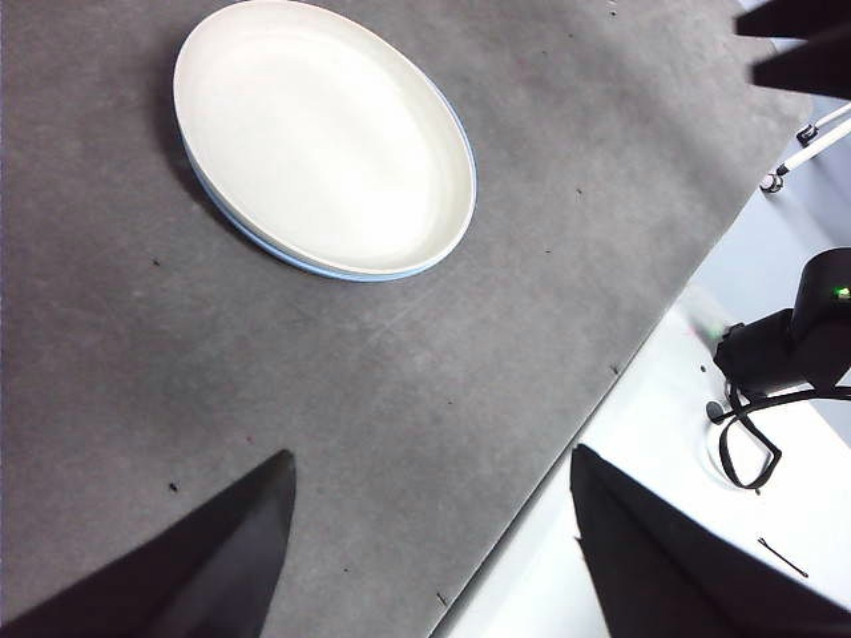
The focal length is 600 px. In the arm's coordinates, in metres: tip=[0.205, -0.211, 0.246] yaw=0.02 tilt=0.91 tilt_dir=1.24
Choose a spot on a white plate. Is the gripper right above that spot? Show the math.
White plate: at (335, 153)
Spot straight below the gripper: (258, 568)
Offset right in the image ≈ 0.014 m
Offset up in the image ≈ 0.265 m
Image right, in the arm's axes = (cos(yaw), sin(yaw)) = (cos(0.02), sin(0.02)) = (1.000, 0.020)
Image up, in the arm's axes = (-sin(yaw), cos(yaw)) = (-0.020, 1.000)
Move = offset right × image right + offset up × image up = 0.014 × (1.000, 0.020) + 0.265 × (-0.020, 1.000) = (0.009, 0.265) m
New position = tip + move = (0.205, -0.211) + (0.009, 0.265) = (0.214, 0.054) m
Length of the move = √(0.009² + 0.265²) = 0.265 m
Lined up (within 0.02 m)? 0.265 ≥ 0.02, so no
